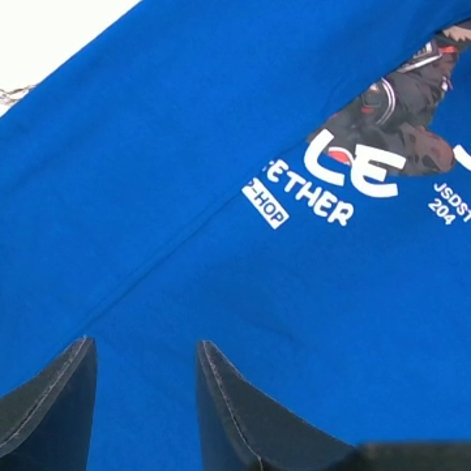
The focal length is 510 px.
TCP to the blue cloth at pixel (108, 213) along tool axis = 14.9 centimeters.
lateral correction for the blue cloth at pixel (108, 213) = Left.
